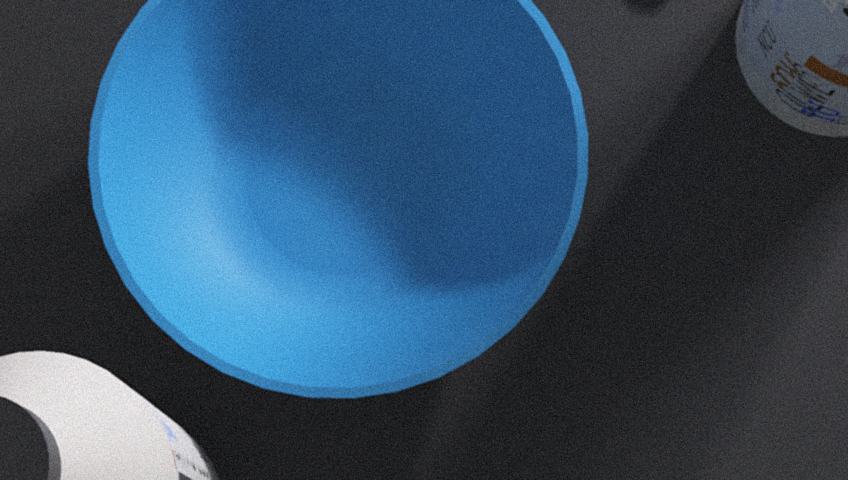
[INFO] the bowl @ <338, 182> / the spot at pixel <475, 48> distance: 6 centimetres
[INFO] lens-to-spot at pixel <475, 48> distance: 56 centimetres
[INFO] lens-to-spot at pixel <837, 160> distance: 57 centimetres
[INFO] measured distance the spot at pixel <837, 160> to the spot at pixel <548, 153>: 10 centimetres
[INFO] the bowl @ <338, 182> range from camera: 57 centimetres
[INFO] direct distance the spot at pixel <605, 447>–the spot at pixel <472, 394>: 4 centimetres
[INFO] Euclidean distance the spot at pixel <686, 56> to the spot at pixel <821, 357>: 10 centimetres
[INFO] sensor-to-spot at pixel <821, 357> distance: 56 centimetres
